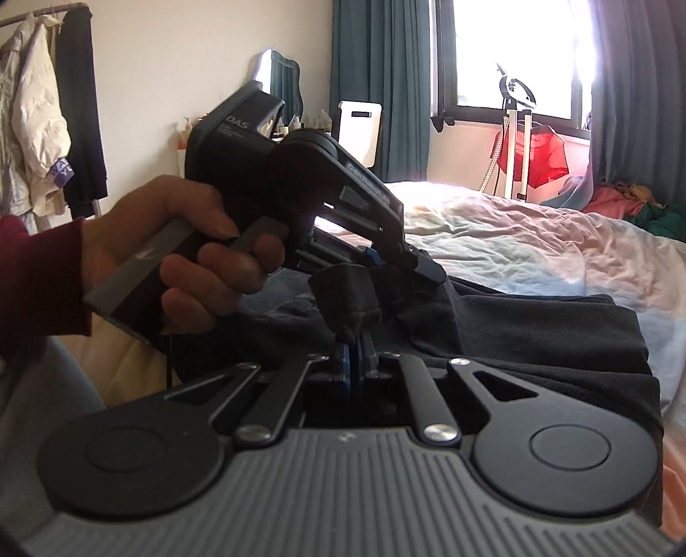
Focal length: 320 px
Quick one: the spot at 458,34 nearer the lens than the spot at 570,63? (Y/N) N
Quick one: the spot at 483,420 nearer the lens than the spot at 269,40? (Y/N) Y
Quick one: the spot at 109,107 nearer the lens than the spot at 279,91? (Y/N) Y
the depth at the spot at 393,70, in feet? approximately 5.9 feet
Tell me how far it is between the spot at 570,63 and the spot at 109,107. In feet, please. approximately 8.2 feet
